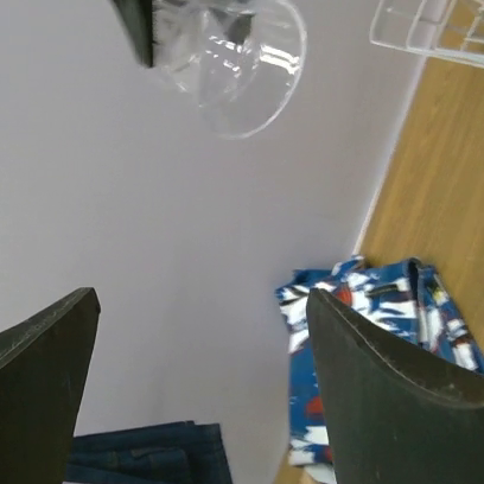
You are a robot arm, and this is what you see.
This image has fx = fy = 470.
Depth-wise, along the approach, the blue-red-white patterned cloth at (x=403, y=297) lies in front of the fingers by 17.8 centimeters.
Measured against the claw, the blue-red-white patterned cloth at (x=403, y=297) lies right.
